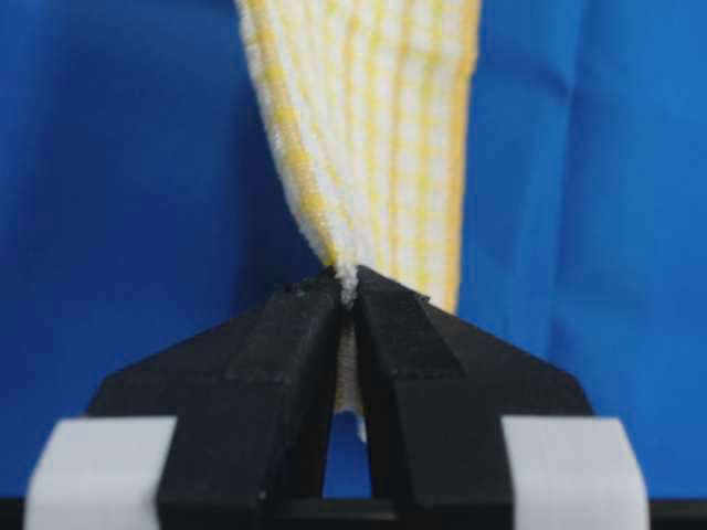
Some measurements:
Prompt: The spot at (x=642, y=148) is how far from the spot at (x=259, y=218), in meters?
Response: About 0.171m, straight-line.

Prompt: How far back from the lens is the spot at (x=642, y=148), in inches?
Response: That's 12.0in.

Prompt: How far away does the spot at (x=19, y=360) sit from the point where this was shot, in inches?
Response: Looks like 9.2in.

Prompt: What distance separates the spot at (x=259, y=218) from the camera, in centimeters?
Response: About 25.8cm from the camera.

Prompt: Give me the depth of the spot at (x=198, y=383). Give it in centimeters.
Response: The spot at (x=198, y=383) sits about 8.0cm away.

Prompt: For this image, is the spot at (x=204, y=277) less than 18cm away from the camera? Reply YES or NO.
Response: NO.

